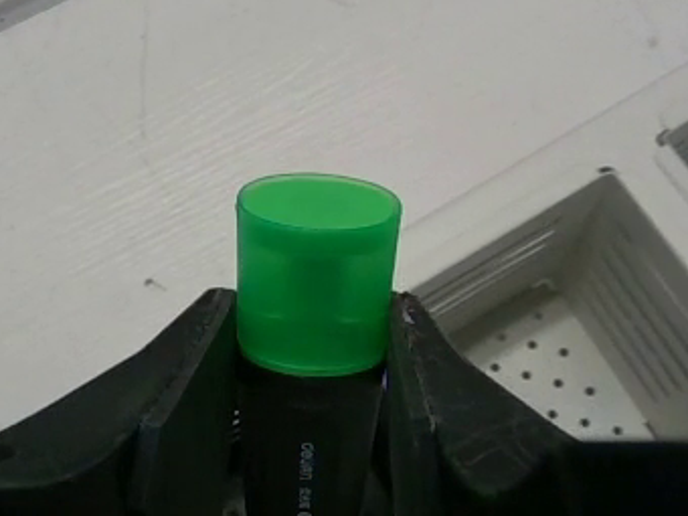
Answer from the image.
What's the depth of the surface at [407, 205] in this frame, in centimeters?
roughly 36.1 cm
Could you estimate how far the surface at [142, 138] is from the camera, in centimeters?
roughly 38.3 cm
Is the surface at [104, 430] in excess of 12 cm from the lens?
no
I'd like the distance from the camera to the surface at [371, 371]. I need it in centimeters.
roughly 13.9 cm
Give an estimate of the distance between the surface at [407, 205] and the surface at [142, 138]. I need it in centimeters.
roughly 13.3 cm
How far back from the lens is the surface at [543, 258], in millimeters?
roughly 268 mm
